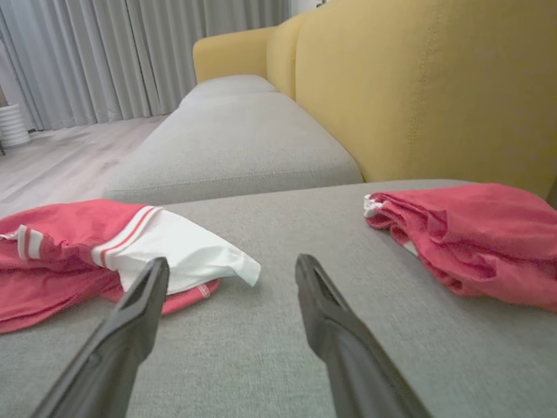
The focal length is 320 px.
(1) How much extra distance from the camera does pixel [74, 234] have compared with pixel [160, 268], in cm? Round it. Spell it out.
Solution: Fourteen centimetres
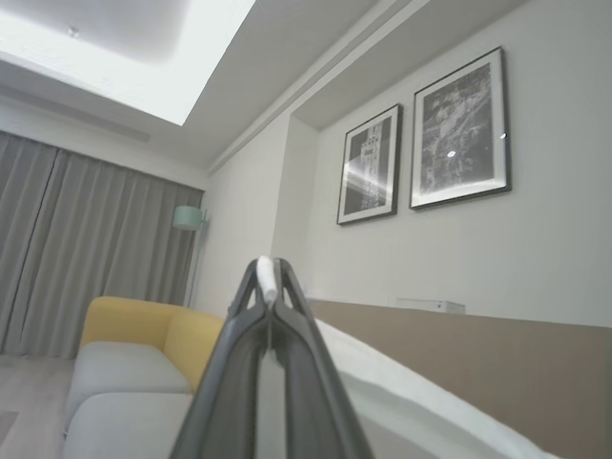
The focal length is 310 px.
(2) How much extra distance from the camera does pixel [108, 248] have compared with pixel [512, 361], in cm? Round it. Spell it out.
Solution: Two hundred twenty-two centimetres
